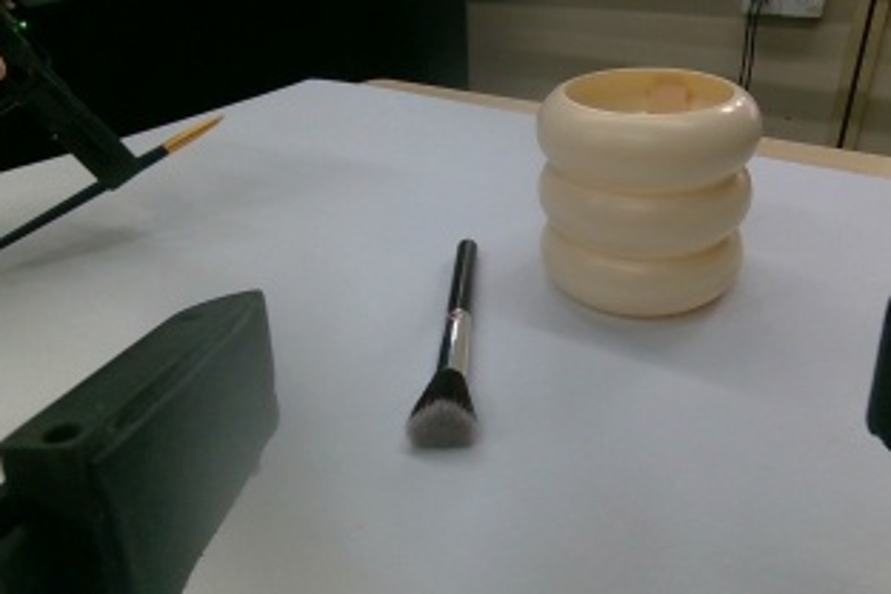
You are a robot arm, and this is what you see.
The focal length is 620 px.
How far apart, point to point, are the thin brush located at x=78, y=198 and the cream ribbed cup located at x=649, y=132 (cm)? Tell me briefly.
Roughly 34.6 cm in a straight line.

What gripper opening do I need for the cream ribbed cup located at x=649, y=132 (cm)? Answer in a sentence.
That'd be about 9.5 cm.

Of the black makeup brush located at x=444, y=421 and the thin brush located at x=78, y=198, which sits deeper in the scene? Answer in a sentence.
The thin brush is more distant.

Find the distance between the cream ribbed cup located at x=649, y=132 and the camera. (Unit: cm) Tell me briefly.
Around 25.1 cm.

